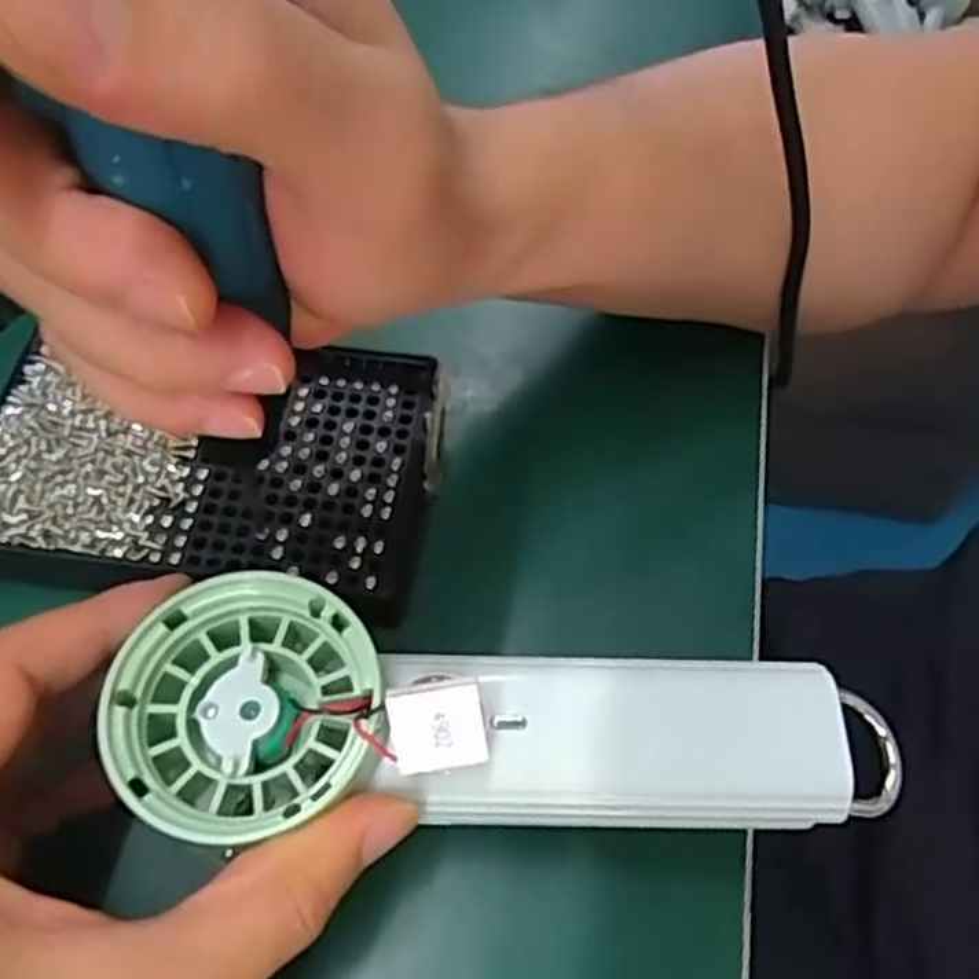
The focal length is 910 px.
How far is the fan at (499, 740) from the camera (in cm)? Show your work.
Edges: (94, 740), (878, 710)
Real size ≈ 18.5 cm
Size in the image = √((878 - 94)² + (740 - 710)²) = 785 px
Depth = focal length · real size / size in the image = 910 · 18.5 / 785 = 21.4 cm
